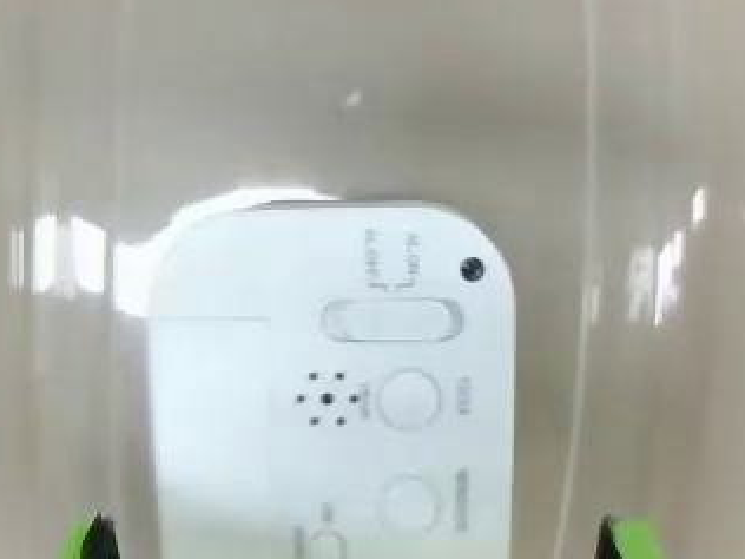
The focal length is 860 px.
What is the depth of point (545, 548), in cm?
20.9
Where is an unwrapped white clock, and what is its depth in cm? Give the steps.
Position in the image: (335, 501)
Opposite edges: (156, 510), (510, 510)
Apparent size = 510 − 156 = 354 px
True size ≈ 6.9 cm
Distance = focal length × true size / apparent size = 860 × 6.9 / 354 = 16.8 cm
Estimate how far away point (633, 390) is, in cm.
20.2
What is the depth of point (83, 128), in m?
0.206
